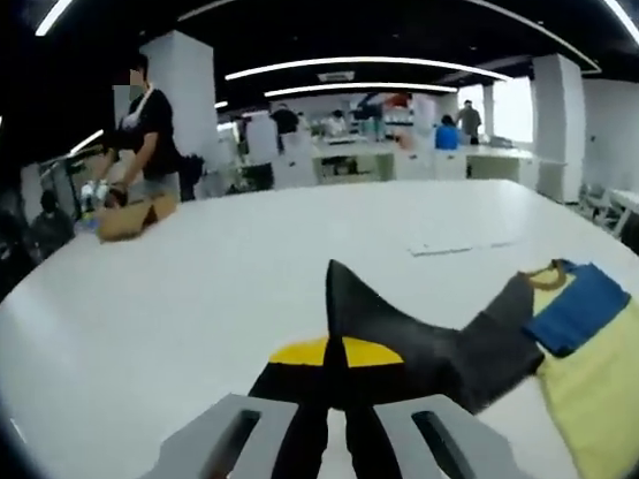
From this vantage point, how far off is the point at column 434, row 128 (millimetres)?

The point at column 434, row 128 sits about 2117 millimetres away.

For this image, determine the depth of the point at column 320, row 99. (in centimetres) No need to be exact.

Close to 544 centimetres.

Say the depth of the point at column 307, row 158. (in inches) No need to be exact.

It's roughly 90 inches from the lens.

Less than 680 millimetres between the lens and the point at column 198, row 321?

Yes.

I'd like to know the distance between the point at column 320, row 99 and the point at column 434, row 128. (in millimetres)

That's roughly 4250 millimetres.

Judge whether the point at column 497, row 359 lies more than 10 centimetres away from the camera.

Yes.

